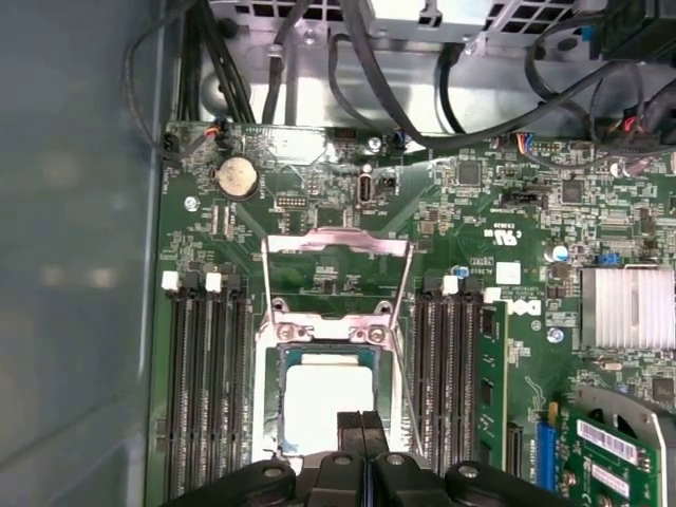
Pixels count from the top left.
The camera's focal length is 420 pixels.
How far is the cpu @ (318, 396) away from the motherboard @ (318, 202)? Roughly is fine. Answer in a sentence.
Going straight from the cpu @ (318, 396) to the motherboard @ (318, 202) covers 10 centimetres.
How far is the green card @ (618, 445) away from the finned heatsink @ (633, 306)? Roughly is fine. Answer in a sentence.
Going straight from the green card @ (618, 445) to the finned heatsink @ (633, 306) covers 8 centimetres.
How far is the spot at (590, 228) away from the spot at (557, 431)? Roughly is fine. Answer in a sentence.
Going straight from the spot at (590, 228) to the spot at (557, 431) covers 11 centimetres.
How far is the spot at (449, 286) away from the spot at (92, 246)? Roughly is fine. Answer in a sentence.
Going straight from the spot at (449, 286) to the spot at (92, 246) covers 15 centimetres.
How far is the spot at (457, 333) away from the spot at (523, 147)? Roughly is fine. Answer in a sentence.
Going straight from the spot at (457, 333) to the spot at (523, 147) covers 10 centimetres.
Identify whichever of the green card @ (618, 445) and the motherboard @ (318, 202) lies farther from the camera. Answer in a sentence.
Of the green card @ (618, 445) and the motherboard @ (318, 202), the camera is farther from the motherboard.
